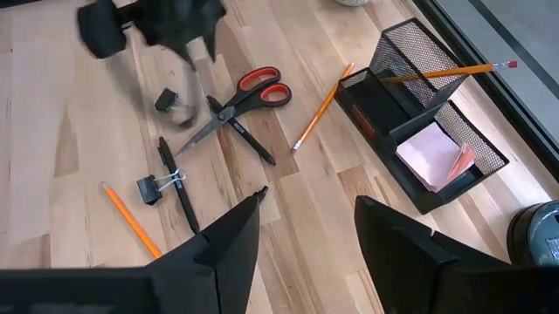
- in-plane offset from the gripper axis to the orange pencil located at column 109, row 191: left: 0.226 meters, down: 0.104 meters
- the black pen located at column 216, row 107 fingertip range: 0.321 meters
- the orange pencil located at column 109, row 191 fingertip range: 0.328 meters
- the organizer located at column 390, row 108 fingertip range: 0.318 meters
